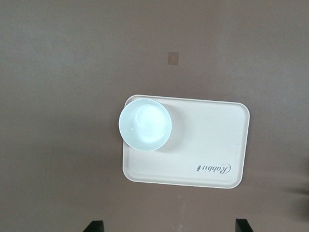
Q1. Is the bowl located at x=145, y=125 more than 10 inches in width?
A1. No.

